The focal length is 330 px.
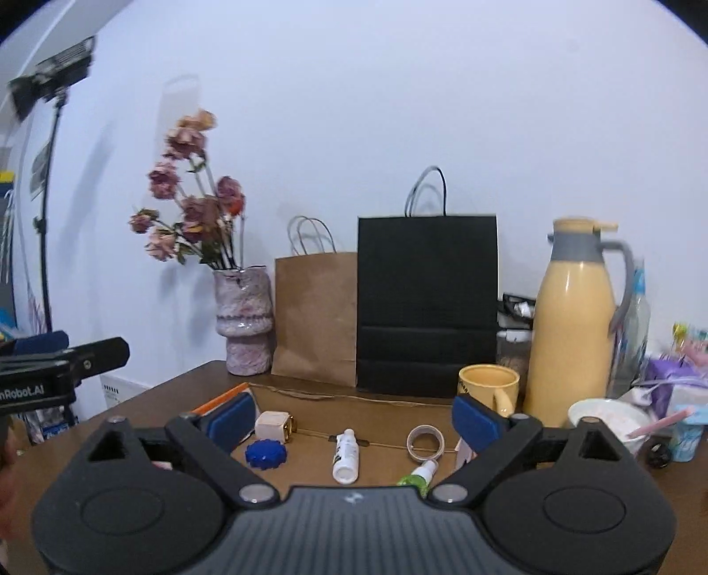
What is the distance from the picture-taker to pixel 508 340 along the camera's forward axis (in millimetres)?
526

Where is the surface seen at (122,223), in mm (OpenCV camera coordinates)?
(-818, -336, 910)

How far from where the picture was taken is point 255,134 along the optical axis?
0.71 meters

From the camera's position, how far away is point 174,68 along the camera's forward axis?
2.462 feet

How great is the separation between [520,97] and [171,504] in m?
0.80

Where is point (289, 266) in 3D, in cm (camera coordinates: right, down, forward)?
(-14.4, -11.6, 70.4)

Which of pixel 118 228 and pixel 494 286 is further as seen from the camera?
pixel 118 228

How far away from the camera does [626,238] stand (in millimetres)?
512

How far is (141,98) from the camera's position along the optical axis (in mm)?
809

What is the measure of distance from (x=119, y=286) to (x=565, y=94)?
144.4 centimetres

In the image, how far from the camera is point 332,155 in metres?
0.67

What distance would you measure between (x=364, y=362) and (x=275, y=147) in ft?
1.79

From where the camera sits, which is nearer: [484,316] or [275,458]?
[275,458]

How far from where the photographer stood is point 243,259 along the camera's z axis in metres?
0.75

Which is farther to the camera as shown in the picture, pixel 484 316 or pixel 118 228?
pixel 118 228

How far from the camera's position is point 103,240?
0.96m

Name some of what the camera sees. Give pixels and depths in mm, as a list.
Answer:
- yellow thermos (575, 323): 375 mm
- yellow mug (489, 389): 420 mm
- black paper bag (427, 305): 561 mm
- brown paper bag (315, 319): 673 mm
- blue toothed disc (267, 454): 373 mm
- flat cardboard box (381, 418): 416 mm

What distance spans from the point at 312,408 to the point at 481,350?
30.1 centimetres
